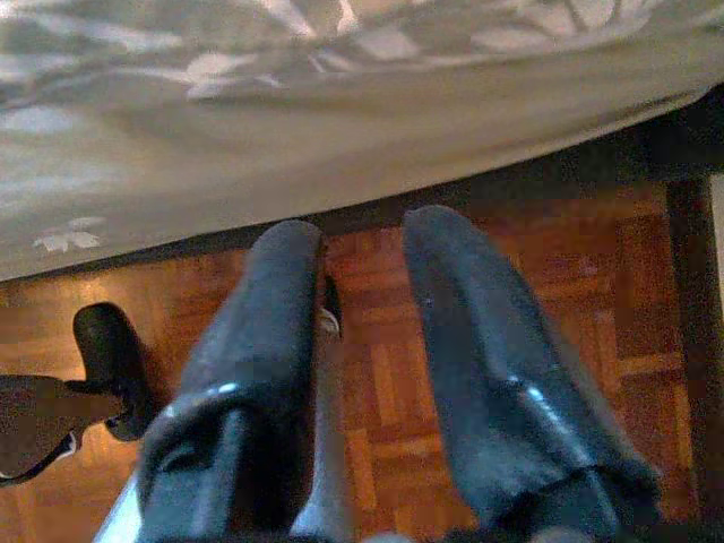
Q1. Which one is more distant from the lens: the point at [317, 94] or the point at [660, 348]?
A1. the point at [660, 348]

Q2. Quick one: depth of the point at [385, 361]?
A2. Around 0.682m.

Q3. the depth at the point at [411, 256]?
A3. I'd estimate 0.092m.

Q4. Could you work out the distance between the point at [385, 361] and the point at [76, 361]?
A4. I get 0.459m.

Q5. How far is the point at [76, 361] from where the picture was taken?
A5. Estimated at 0.666m.

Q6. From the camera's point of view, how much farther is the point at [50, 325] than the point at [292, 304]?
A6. 0.593m.

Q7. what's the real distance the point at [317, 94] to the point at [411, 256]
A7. I get 0.123m.

